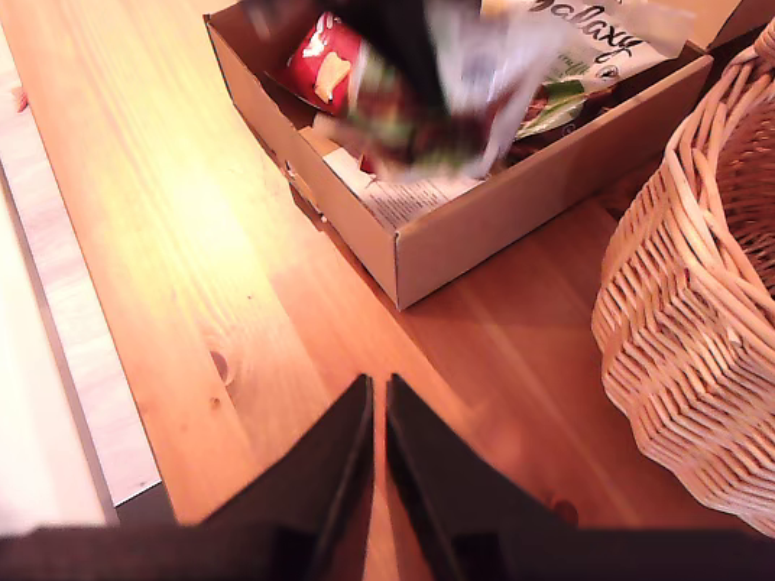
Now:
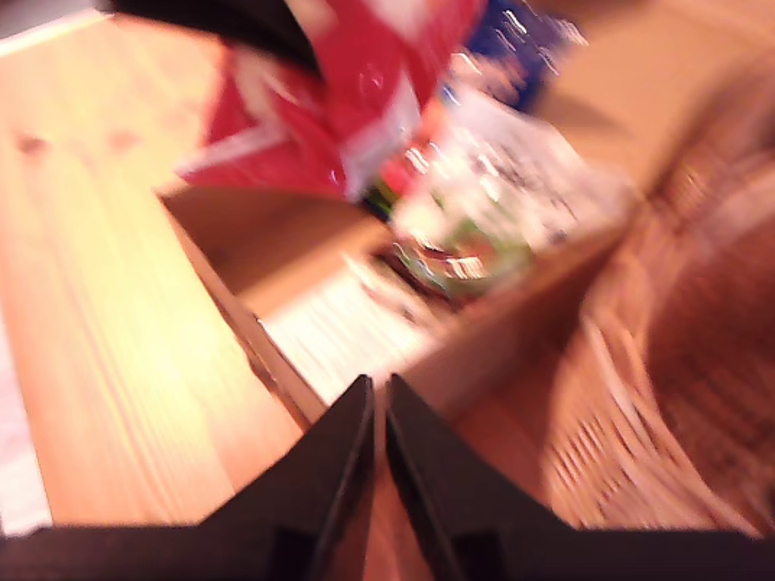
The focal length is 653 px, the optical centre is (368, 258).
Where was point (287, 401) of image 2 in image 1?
[332, 233]
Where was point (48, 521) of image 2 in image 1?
[107, 328]
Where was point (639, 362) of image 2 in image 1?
[714, 185]
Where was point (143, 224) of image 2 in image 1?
[180, 56]
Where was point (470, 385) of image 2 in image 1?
[515, 224]
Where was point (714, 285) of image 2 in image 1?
[772, 134]
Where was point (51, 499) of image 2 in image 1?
[108, 309]
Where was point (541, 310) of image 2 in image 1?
[593, 154]
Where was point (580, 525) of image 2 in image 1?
[628, 340]
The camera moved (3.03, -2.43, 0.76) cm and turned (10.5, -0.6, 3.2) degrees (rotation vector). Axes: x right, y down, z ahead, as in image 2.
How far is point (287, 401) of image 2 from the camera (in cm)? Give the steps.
Match in image 1: (332, 233)
Lens distortion: small
Without the rotation = (332, 233) rotated by (-10.5, 0.6, -3.2) degrees = (341, 355)
Disparity in x = 341 - 287 = 54 px
Pixels from centre = 341 - 368 = -27 px
Depth = (focal length · move right - pixels from centre · move ahead) / disparity = (653 · 3.03 - (-27) · 0.76) / 54 = (1978.59 - (-20.52)) / 54 = 1999.11 / 54 = 37.0 cm
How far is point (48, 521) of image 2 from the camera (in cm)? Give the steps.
Match in image 1: (107, 328)
Lens distortion: small
Without the rotation = (107, 328) rotated by (-10.5, 0.6, -3.2) degrees = (113, 467)
Disparity in x = 113 - 48 = 65 px
Pixels from centre = 113 - 368 = -255 px
Depth = (focal length · move right - pixels from centre · move ahead) / disparity = (653 · 3.03 - (-255) · 0.76) / 65 = (1978.59 - (-193.8)) / 65 = 2172.39 / 65 = 33.4 cm
